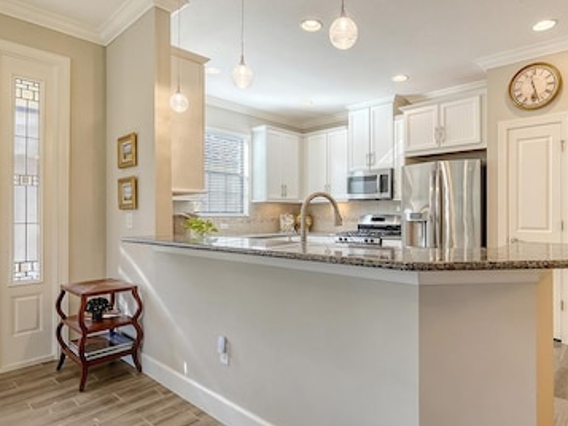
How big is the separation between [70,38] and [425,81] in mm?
3400

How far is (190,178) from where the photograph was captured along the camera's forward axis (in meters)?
3.15

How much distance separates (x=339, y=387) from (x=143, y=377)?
5.86ft

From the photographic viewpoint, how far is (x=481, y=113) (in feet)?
12.1

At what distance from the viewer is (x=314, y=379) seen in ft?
5.40

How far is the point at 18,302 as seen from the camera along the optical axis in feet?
10.2

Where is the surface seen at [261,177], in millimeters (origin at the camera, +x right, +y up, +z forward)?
(-259, 503, 5337)

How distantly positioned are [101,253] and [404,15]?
3107 millimetres

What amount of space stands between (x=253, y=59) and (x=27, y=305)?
109 inches

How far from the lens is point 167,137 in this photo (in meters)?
2.76

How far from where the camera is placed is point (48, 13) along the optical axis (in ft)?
10.2

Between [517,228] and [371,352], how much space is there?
257cm

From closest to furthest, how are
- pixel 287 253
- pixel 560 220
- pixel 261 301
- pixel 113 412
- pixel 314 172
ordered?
pixel 287 253 → pixel 261 301 → pixel 113 412 → pixel 560 220 → pixel 314 172

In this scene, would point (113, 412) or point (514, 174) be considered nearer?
point (113, 412)

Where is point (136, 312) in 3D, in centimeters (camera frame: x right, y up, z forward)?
(-105, -73, 295)

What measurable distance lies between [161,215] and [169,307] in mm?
626

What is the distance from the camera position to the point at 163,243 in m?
2.21

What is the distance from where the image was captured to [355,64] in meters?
3.69

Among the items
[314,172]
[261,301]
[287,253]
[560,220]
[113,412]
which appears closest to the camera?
[287,253]

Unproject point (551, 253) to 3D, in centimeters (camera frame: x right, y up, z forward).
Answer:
(95, -14, 121)

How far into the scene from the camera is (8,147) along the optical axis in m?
3.05

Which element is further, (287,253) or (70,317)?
(70,317)
